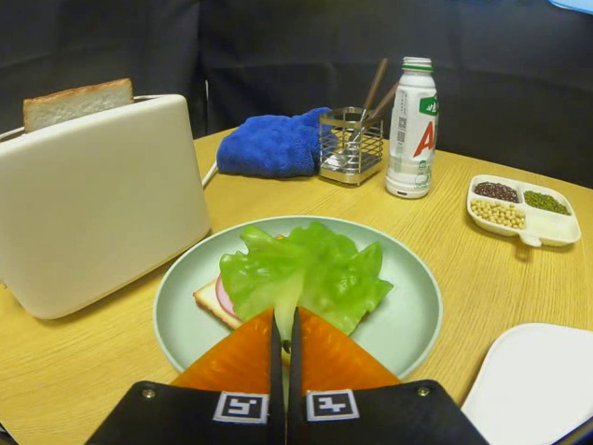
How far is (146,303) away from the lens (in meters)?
0.227

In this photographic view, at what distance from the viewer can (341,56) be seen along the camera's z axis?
22.76 inches

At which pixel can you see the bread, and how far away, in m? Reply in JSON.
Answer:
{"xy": [212, 300], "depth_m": 0.197}

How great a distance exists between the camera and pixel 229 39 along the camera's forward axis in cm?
75.7

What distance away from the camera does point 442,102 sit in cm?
49.3

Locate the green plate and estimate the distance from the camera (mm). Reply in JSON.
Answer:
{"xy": [411, 328], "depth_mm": 187}

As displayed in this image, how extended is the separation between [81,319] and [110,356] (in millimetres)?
56

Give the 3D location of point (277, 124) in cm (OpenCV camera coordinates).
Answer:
(-3.0, -17.8, 46.2)

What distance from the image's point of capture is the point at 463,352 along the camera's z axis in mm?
173

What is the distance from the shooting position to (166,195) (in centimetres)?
24.6

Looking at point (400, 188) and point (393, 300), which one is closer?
point (393, 300)

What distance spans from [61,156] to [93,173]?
1.22 inches

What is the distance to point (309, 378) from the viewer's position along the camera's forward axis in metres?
0.091

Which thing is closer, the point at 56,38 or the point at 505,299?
the point at 505,299

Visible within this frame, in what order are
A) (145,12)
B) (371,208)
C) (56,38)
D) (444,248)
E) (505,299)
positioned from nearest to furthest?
1. (505,299)
2. (444,248)
3. (371,208)
4. (56,38)
5. (145,12)

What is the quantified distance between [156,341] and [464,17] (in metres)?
0.684

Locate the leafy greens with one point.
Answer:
(302, 272)

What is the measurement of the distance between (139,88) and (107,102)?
2.584ft

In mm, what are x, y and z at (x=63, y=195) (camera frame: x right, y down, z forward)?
(-162, -17, 168)

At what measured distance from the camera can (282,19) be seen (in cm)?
61.2
